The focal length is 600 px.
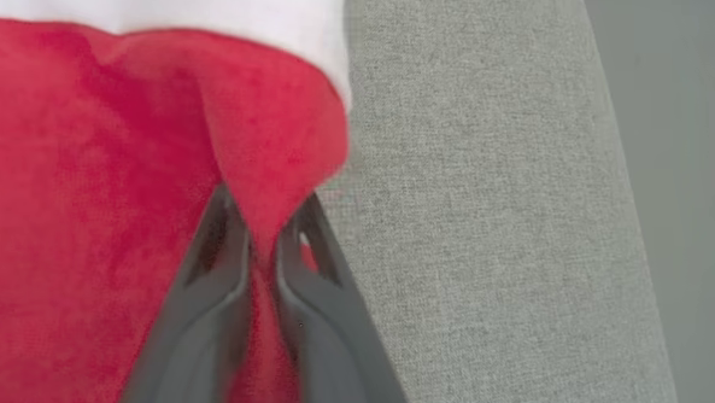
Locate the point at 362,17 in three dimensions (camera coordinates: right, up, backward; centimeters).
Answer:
(0.2, 6.8, -21.5)

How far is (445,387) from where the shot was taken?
20.7cm

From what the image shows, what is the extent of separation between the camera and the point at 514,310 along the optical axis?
0.741ft

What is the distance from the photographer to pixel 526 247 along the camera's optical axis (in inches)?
9.21

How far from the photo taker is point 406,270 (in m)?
0.21

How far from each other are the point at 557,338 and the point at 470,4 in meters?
0.14

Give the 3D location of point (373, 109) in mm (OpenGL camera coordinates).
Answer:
(6, 33, -214)

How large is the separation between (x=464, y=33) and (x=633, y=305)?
0.13 m

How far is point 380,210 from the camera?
8.19 inches

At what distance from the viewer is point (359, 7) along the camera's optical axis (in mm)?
212

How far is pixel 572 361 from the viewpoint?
0.23 metres

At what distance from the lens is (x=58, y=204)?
0.14 meters

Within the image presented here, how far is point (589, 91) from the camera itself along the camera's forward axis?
27.0 cm

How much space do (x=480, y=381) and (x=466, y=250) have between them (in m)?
0.04

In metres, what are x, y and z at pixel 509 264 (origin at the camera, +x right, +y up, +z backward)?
(0.055, -0.022, -0.229)

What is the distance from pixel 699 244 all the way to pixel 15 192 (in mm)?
782

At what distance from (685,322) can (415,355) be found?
60.9 centimetres

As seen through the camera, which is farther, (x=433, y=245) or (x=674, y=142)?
(x=674, y=142)
